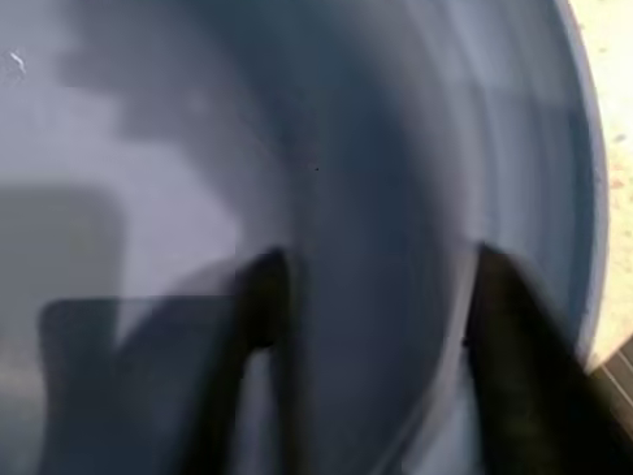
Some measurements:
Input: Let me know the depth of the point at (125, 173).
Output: Looking through the camera, the point at (125, 173) is about 17.3 cm away.
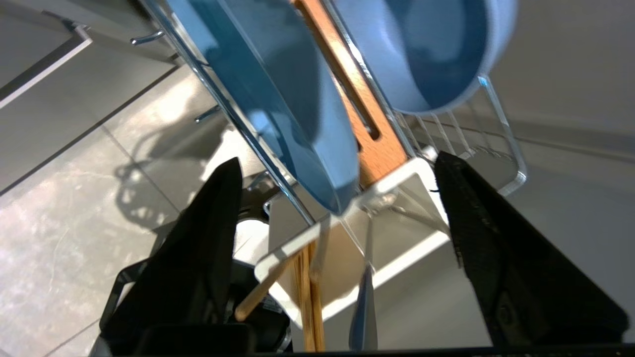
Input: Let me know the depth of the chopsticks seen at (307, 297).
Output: Looking through the camera, the chopsticks seen at (307, 297) is about 26.6 cm away.
